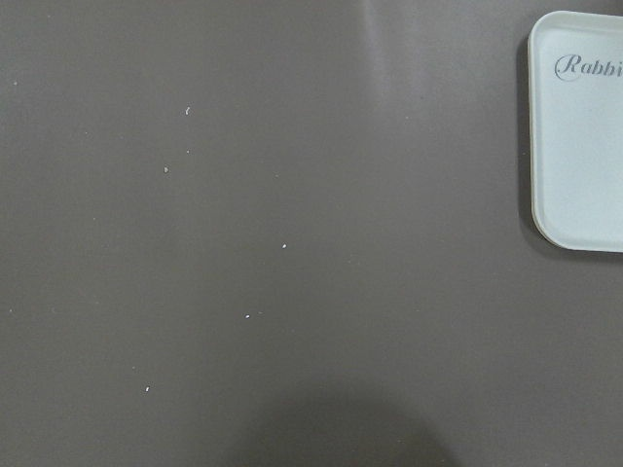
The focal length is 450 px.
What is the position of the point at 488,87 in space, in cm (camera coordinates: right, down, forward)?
(15.9, -13.5, 40.8)

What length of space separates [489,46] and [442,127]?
0.093m

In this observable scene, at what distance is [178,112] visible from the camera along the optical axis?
384mm

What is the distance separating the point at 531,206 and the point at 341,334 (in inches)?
7.86

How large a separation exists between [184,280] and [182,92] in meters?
0.160

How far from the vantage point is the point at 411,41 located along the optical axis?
1.344 ft

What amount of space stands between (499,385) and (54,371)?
35.2cm

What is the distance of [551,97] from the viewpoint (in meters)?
0.409

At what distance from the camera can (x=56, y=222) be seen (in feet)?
1.193

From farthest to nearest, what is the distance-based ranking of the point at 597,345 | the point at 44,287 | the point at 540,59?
1. the point at 540,59
2. the point at 597,345
3. the point at 44,287

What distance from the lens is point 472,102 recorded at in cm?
40.5

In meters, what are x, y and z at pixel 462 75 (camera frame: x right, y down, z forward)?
(0.136, -0.145, 0.408)

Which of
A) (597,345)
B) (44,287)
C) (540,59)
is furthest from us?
(540,59)

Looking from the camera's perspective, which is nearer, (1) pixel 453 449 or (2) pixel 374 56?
(1) pixel 453 449

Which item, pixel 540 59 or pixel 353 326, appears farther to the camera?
pixel 540 59

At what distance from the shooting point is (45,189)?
1.204ft

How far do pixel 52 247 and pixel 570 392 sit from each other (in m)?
0.437

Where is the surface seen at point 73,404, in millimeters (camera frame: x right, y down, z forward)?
(-182, 128, 344)

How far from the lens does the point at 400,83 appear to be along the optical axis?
40.3 centimetres

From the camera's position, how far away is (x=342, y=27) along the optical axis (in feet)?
1.335

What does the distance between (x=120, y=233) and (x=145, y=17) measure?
191mm

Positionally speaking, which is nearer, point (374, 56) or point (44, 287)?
point (44, 287)

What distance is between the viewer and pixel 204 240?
370 mm
